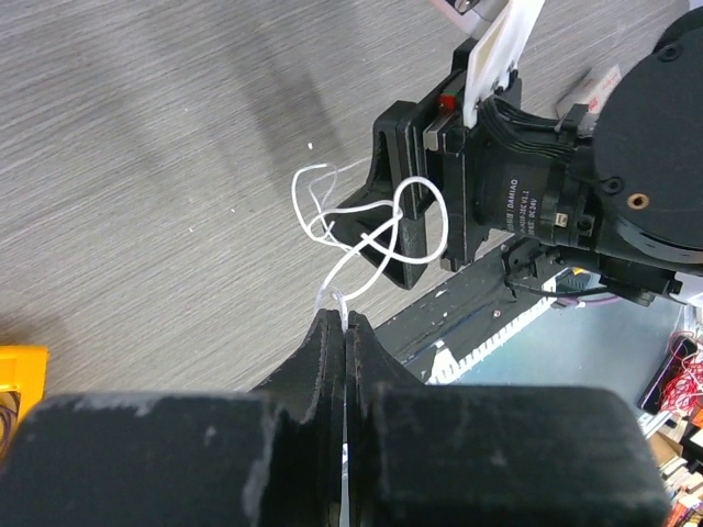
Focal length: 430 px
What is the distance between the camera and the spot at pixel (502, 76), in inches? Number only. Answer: 7.7
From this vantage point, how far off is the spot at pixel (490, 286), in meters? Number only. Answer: 0.494
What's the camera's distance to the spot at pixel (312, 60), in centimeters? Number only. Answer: 32.9
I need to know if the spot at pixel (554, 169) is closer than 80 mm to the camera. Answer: No
